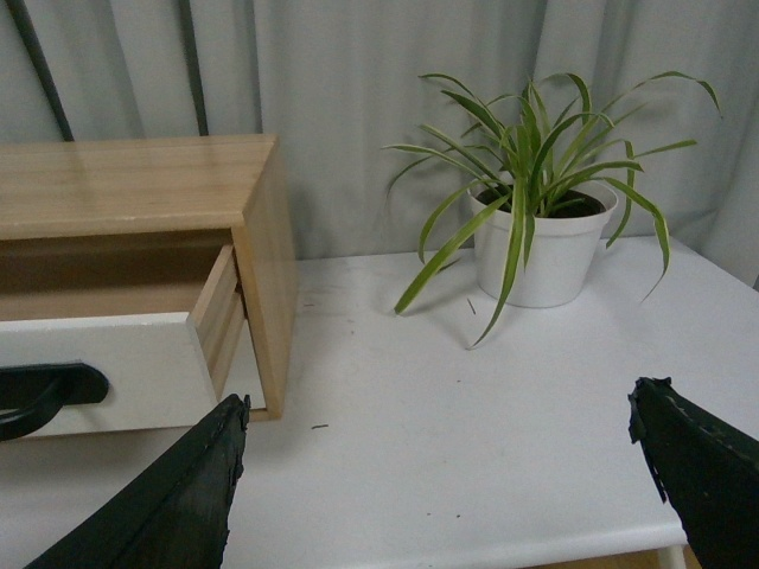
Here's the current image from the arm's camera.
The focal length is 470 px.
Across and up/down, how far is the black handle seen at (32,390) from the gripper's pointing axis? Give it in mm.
196 mm left, 104 mm down
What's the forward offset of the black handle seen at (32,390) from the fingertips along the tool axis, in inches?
around 4.5 in
